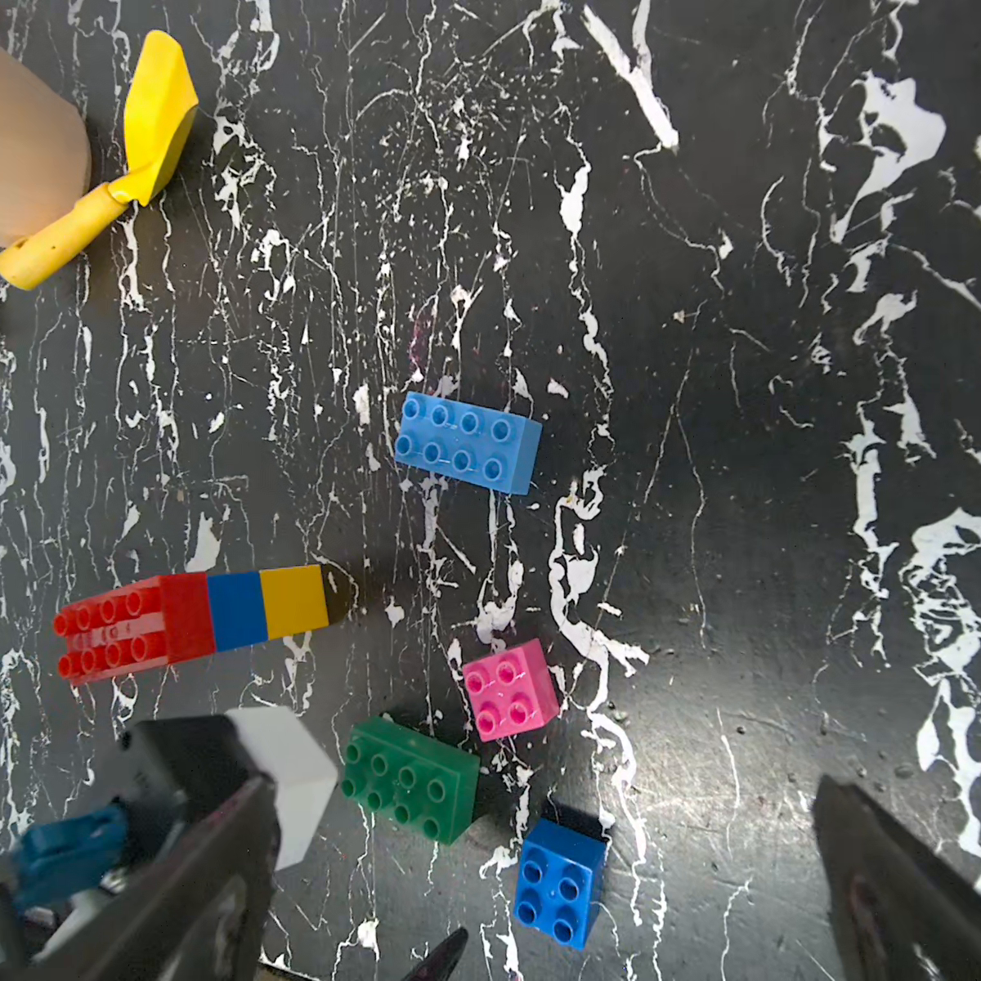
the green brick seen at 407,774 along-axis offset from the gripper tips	4.3 in
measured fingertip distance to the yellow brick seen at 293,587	9.0 in
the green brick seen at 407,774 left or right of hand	Left
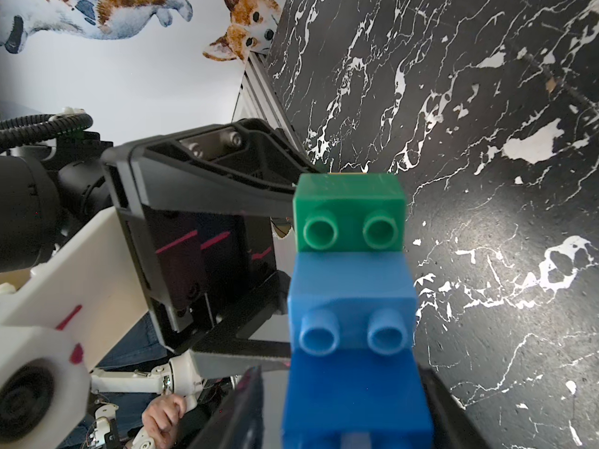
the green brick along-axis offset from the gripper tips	0.5 in
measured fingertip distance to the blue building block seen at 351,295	1.5 in
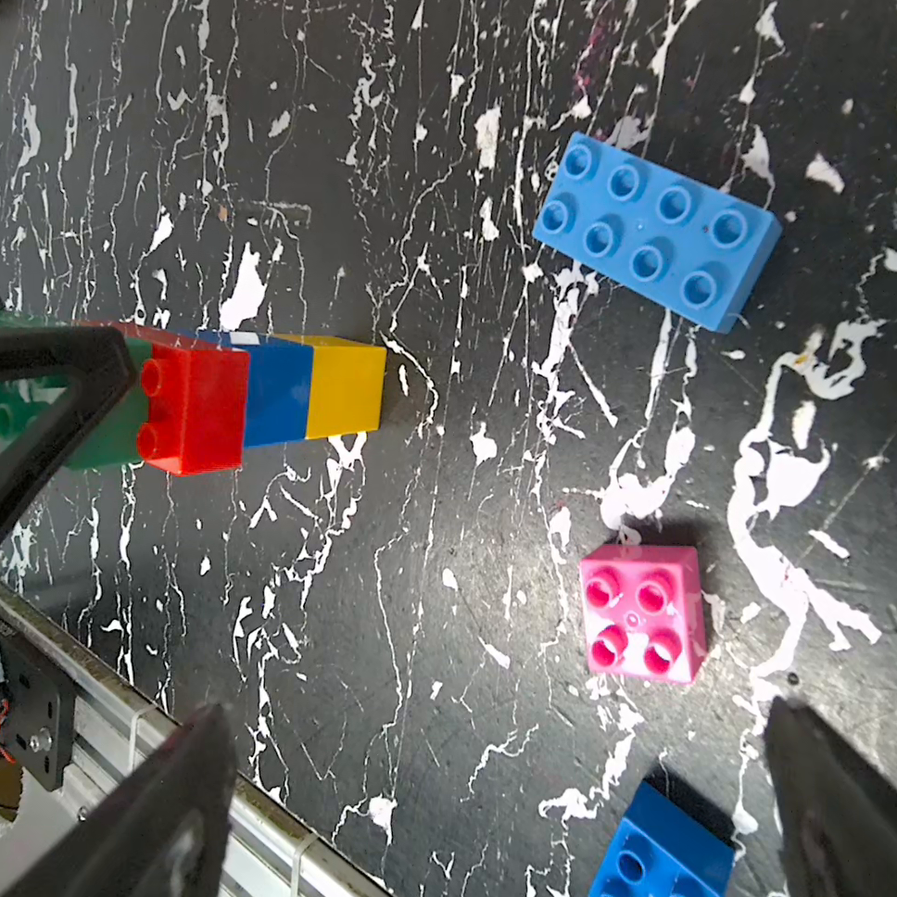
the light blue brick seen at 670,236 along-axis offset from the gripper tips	4.2 in
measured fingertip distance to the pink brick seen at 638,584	3.5 in
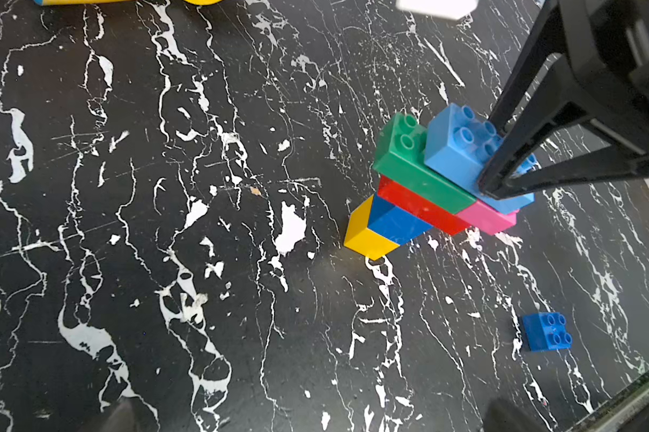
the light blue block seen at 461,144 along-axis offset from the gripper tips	5.0 in
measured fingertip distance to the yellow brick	8.0 in
